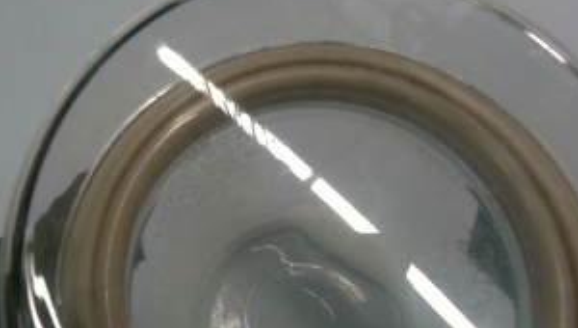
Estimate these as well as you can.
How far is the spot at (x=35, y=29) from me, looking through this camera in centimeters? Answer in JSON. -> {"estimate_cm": 21}
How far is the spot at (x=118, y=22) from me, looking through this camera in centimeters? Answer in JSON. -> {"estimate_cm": 21}
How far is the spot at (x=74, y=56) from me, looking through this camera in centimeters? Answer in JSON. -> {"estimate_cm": 20}
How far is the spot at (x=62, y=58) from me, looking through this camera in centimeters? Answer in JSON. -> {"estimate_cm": 20}
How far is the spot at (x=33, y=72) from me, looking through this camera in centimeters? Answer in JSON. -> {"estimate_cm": 19}
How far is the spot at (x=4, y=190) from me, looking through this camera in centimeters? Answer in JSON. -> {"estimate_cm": 16}
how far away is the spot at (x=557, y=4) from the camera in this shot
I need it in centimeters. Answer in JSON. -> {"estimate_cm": 22}
